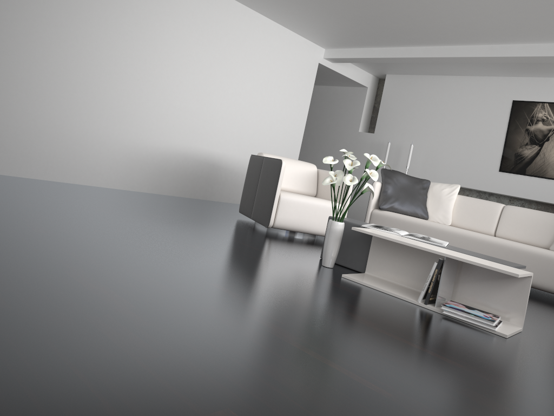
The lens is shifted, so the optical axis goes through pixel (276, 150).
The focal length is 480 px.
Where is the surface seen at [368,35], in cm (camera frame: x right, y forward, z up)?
(119, 616, 149)

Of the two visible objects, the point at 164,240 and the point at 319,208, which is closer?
the point at 164,240

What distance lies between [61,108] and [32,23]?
80cm

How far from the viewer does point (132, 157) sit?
204 inches

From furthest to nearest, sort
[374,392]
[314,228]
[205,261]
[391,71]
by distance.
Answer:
[391,71] → [314,228] → [205,261] → [374,392]

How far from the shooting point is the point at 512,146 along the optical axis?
6.46 meters

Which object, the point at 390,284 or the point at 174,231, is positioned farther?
the point at 174,231

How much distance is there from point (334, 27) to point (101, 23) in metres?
2.87

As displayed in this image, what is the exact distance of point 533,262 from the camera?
12.8 feet

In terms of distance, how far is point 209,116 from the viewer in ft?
19.2

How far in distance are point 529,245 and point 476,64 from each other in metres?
3.14

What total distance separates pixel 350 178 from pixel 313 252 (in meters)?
0.94

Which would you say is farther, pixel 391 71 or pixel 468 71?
pixel 391 71

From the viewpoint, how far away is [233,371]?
1.32 metres

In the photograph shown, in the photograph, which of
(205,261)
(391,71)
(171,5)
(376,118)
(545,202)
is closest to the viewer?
(205,261)

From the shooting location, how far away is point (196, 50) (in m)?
5.59

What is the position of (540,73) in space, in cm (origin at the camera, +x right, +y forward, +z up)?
(343, 620, 101)

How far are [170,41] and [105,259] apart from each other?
360 centimetres

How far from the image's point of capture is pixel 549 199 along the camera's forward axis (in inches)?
238

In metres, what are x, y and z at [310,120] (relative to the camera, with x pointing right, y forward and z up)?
(0.63, 8.94, 0.57)

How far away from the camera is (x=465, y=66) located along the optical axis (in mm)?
6600

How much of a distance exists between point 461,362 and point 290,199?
247 cm

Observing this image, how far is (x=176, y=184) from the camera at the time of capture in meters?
5.62
